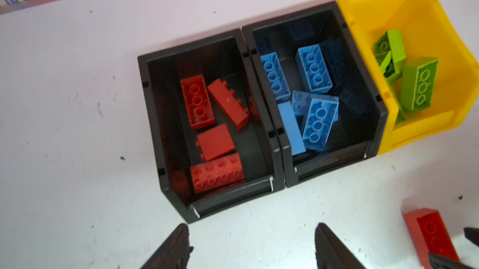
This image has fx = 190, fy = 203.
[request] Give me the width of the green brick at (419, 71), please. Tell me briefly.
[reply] The green brick at (419, 71) is roughly 4.4cm across.
